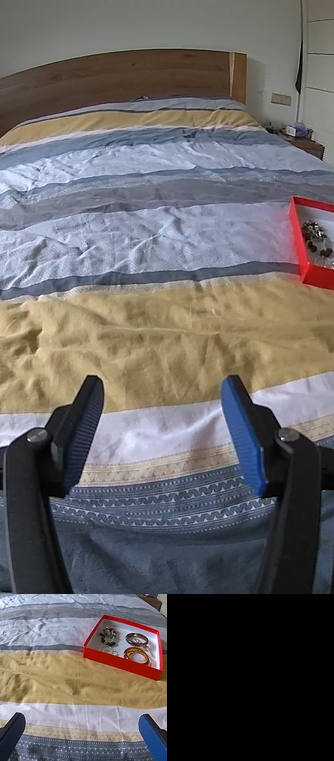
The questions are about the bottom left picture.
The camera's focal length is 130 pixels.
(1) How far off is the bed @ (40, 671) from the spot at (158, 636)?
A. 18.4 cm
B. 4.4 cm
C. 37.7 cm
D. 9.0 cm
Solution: C
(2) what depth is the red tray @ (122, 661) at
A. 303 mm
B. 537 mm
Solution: A
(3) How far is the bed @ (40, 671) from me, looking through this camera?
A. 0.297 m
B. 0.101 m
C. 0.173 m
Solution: A
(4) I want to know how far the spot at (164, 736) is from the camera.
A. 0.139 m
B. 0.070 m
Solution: B
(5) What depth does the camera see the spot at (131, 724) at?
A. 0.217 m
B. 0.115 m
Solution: A
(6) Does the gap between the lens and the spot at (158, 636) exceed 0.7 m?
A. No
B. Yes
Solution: A
